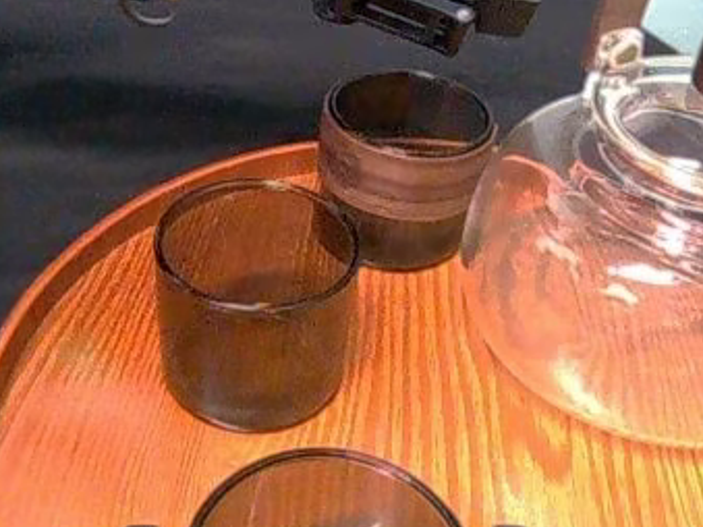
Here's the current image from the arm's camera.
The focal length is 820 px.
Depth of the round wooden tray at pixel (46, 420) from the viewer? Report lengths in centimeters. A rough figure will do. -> Somewhere near 27 cm.
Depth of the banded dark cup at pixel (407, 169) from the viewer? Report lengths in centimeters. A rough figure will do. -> Somewhere near 31 cm.
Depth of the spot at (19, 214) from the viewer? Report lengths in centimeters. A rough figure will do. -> Somewhere near 36 cm.
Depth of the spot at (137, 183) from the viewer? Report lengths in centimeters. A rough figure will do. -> Somewhere near 38 cm.
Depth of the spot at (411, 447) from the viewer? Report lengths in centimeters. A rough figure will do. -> Somewhere near 28 cm.
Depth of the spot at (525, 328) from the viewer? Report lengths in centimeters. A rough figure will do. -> Somewhere near 29 cm.
